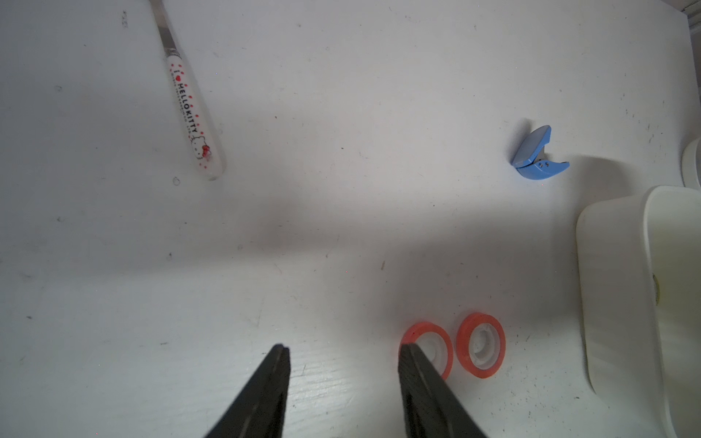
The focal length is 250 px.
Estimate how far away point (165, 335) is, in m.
0.160
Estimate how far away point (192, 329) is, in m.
0.165
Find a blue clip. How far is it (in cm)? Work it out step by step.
Location: (541, 169)
Edges: (526, 137), (547, 178)
Size in the image = √((547 - 526)² + (178 - 137)²) = 46 px
Physical size ≈ 4.9 cm
Distance = focal length × physical size / size in the image = 250 × 4.9 / 46 = 26.6 cm
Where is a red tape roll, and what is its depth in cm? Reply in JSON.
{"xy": [424, 327], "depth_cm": 21.7}
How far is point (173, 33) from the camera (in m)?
0.178
